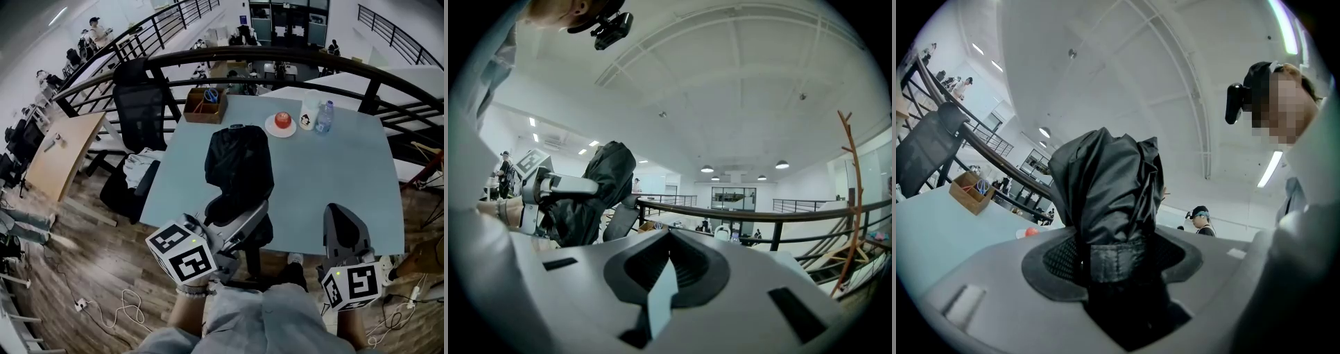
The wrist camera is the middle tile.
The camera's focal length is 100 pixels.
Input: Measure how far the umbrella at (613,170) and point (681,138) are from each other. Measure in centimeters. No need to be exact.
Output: 433 cm
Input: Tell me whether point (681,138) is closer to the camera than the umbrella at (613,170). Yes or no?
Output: No
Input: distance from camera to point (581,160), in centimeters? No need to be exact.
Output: 470 cm
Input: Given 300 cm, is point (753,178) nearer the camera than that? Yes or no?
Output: No
